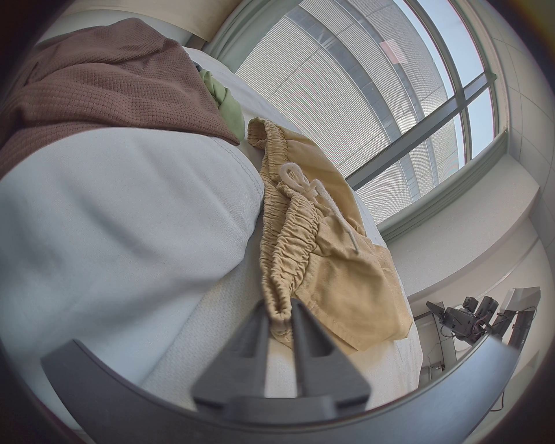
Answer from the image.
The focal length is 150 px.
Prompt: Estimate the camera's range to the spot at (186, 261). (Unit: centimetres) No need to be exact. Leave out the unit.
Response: 6

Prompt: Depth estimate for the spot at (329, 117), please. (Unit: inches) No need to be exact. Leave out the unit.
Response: 38

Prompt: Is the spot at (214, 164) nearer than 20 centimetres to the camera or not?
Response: yes

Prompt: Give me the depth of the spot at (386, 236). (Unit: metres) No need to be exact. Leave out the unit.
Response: 1.64

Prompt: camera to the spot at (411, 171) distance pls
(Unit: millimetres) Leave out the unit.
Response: 1174

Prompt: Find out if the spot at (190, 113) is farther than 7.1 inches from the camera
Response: no

